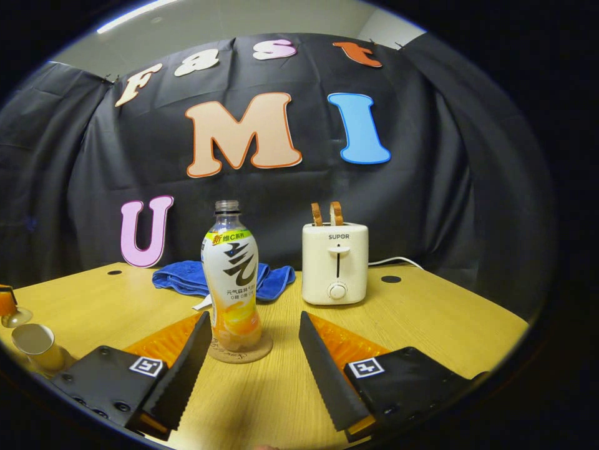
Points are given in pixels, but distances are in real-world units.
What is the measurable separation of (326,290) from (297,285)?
0.505 feet

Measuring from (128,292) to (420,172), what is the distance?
3.072ft

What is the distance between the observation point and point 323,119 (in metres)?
0.563

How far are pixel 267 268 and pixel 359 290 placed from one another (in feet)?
0.933

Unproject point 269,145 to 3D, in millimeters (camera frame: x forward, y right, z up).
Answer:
(581, -84, 286)

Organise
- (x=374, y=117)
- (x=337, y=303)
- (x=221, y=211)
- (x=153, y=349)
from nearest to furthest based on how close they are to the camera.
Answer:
(x=153, y=349) → (x=221, y=211) → (x=337, y=303) → (x=374, y=117)

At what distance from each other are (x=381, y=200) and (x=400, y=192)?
0.073 m

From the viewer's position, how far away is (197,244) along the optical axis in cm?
62.0

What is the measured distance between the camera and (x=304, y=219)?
60.3 cm

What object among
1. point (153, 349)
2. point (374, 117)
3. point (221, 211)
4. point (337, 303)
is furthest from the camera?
point (374, 117)

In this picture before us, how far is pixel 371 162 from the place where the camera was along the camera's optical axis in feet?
1.826

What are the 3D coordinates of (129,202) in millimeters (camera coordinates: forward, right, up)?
(579, -669, 113)

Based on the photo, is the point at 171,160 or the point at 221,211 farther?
the point at 171,160

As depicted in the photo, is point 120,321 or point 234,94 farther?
point 234,94

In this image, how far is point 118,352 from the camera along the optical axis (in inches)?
1.84

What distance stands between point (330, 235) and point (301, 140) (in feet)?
1.303

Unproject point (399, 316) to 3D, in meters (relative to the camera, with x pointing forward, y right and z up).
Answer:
(0.291, 0.187, -0.178)

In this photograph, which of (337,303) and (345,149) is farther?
(345,149)

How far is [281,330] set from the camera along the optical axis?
0.278 m

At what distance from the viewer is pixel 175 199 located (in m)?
0.601

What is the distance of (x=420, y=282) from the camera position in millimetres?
430

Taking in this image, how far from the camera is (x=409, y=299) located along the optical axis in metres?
0.351

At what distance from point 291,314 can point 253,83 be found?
2.769ft
